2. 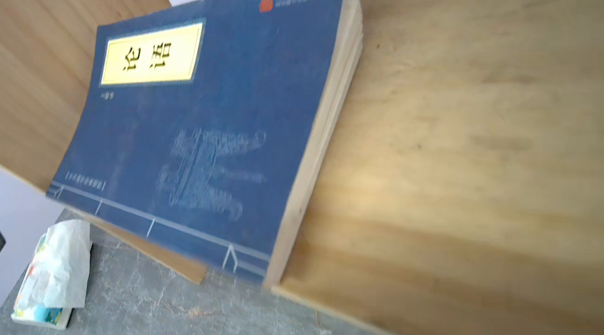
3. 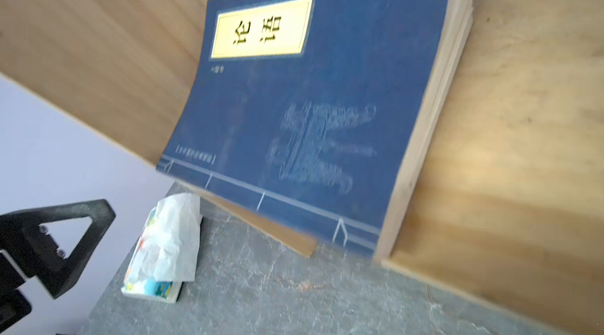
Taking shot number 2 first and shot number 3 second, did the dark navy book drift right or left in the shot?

right

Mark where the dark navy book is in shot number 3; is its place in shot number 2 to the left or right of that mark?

left

